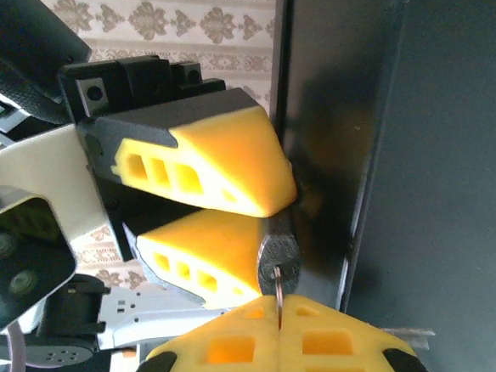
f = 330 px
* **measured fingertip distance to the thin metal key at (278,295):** 0.8 centimeters.
